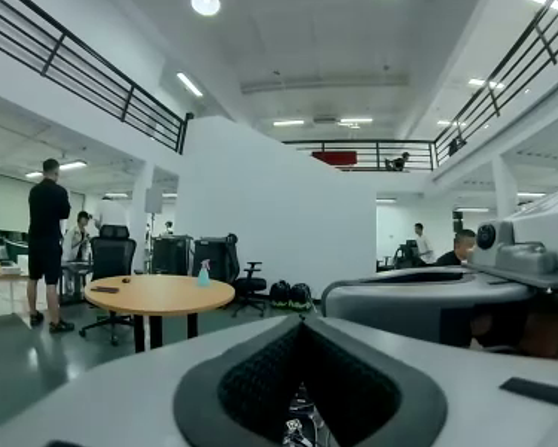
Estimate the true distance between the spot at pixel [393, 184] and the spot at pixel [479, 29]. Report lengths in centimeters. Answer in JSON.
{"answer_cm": 384.9}

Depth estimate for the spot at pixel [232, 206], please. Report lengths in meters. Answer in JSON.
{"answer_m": 4.242}

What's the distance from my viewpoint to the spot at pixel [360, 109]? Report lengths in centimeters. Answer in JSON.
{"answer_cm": 713.8}

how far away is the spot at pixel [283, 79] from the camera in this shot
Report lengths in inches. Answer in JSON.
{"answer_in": 241.5}

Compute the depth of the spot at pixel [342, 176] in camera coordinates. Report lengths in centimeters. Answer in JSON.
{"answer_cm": 395.5}

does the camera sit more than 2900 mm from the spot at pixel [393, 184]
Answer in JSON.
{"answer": true}

